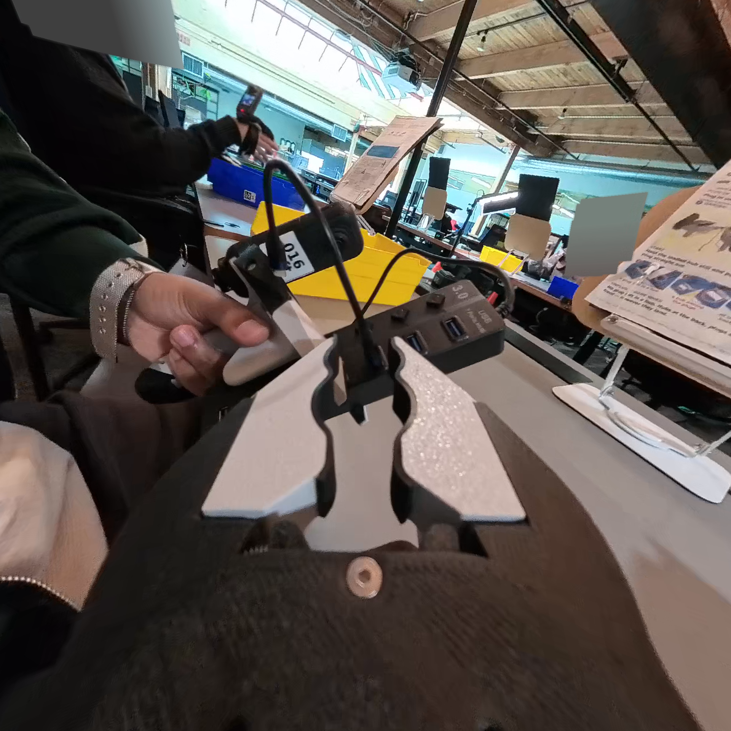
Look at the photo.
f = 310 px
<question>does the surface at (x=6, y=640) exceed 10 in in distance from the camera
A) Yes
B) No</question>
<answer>B</answer>
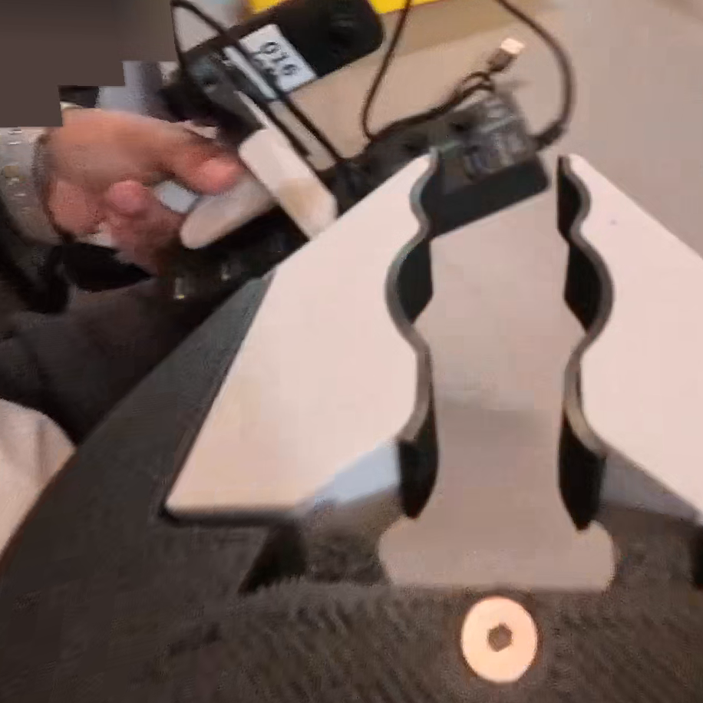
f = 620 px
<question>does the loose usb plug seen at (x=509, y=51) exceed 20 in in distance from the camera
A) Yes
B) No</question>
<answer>B</answer>
